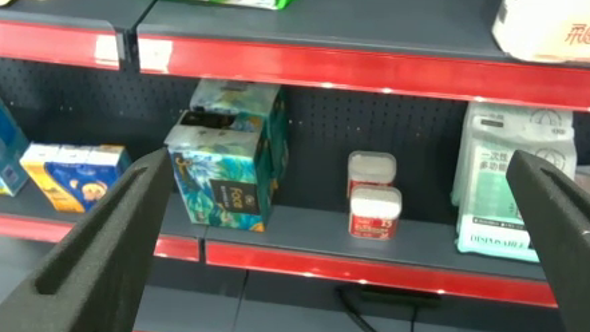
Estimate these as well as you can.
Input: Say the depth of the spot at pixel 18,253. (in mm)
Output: 1114
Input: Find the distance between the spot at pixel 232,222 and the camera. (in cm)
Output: 73.9
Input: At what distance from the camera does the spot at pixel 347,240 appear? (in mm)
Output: 734
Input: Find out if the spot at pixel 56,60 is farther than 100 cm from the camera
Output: No
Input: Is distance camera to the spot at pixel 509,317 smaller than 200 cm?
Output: Yes
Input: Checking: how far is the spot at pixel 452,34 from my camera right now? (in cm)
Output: 45.1
